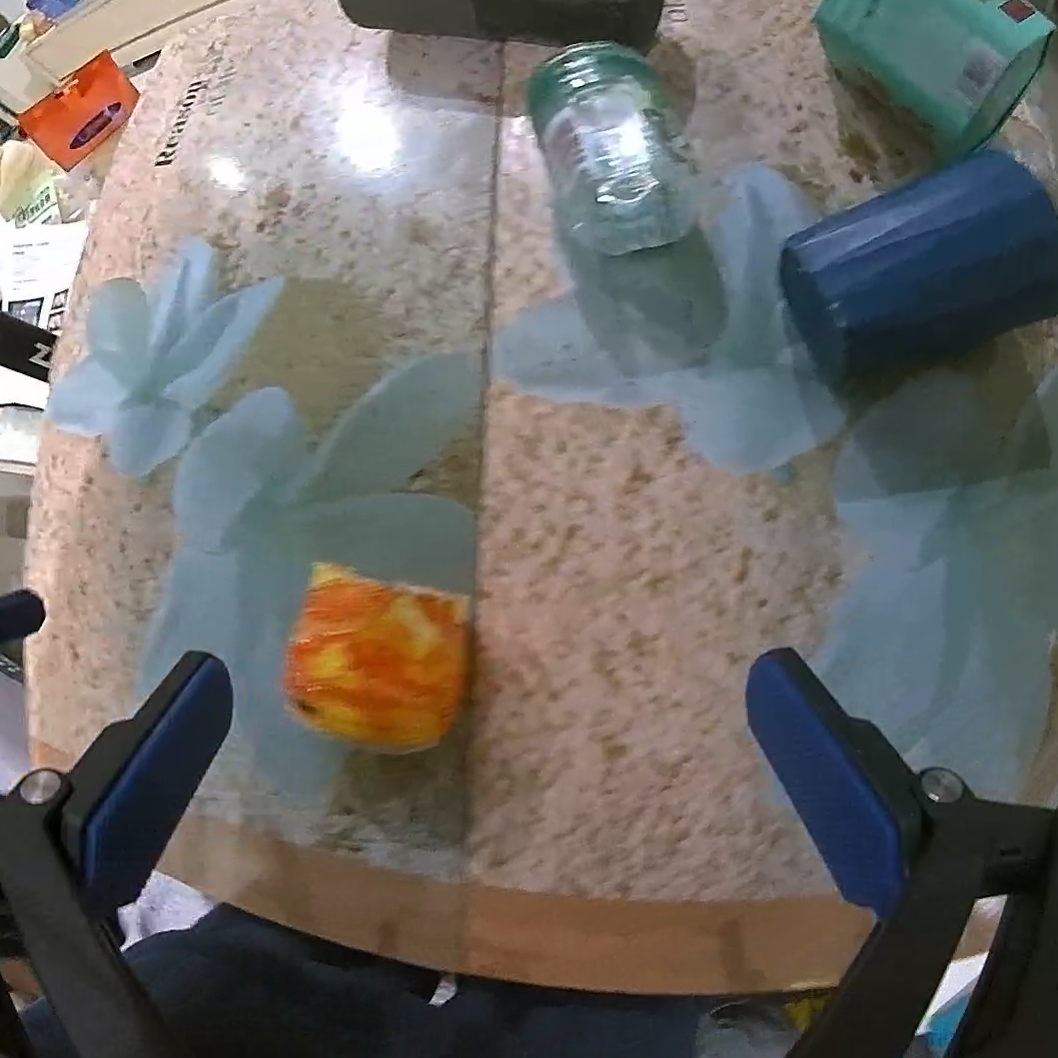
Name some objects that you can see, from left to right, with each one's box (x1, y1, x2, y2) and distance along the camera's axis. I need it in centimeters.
1. orange bag: [18, 51, 139, 170], 62.8 cm
2. orange bag: [282, 564, 469, 753], 19.4 cm
3. green plastic container: [527, 42, 697, 255], 20.1 cm

